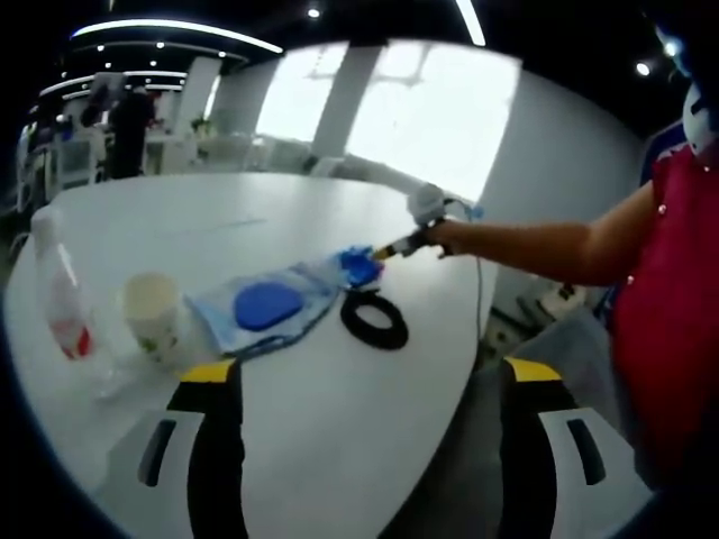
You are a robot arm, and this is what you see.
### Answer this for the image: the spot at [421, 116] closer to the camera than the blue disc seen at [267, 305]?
no

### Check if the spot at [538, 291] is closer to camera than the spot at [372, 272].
no

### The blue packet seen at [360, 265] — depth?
roughly 470 mm

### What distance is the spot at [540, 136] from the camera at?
roughly 1632 mm

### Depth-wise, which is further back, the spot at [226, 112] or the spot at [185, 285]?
the spot at [226, 112]

